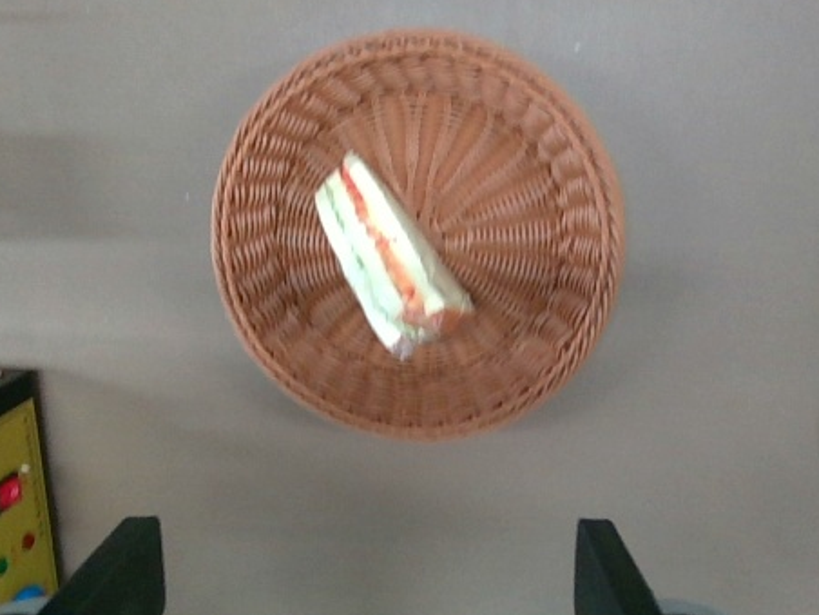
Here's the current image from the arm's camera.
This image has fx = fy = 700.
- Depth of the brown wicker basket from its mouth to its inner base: 0.047 m
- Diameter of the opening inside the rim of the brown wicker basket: 0.274 m
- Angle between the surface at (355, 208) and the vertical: 45 degrees
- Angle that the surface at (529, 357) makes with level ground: 54 degrees
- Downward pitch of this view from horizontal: 74 degrees
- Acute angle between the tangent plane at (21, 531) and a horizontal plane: 90 degrees
